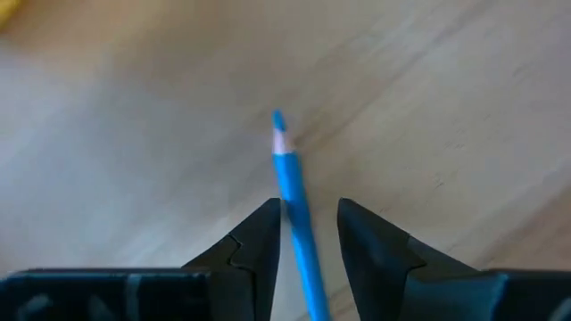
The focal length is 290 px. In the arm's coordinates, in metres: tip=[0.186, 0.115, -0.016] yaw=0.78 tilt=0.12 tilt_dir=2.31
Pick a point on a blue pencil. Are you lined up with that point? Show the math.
Blue pencil: pixel (287, 165)
Going straight down, the gripper lands at: (314, 213)
Error right in the picture ≈ -0.011 m
Error up in the picture ≈ 0.019 m
Picture right, in the arm's axes = (cos(yaw), sin(yaw)) = (cos(0.78), sin(0.78)) = (0.711, 0.703)
Picture up, in the arm's axes = (-sin(yaw), cos(yaw)) = (-0.703, 0.711)
Move = error right × picture right + error up × picture up = -0.011 × (0.711, 0.703) + 0.019 × (-0.703, 0.711) = (-0.021, 0.006) m
Target = tip + move = (0.186, 0.115) + (-0.021, 0.006) = (0.165, 0.121) m
Length of the move = √((-0.021)² + 0.006²) = 0.022 m
Lined up (within 0.02 m)? 0.022 ≥ 0.02, so no
